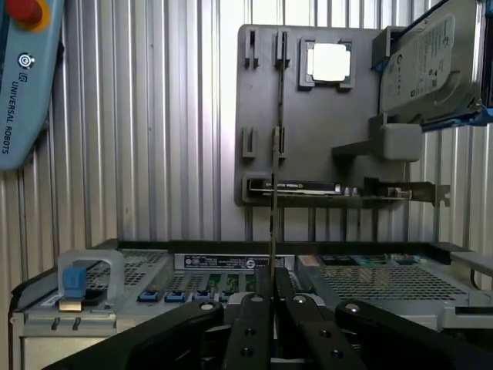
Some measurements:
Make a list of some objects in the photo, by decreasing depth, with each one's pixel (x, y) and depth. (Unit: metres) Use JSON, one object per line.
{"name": "silver processor chip", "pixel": [330, 62], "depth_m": 0.349}
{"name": "grey metal server chassis", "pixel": [428, 295], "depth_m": 0.247}

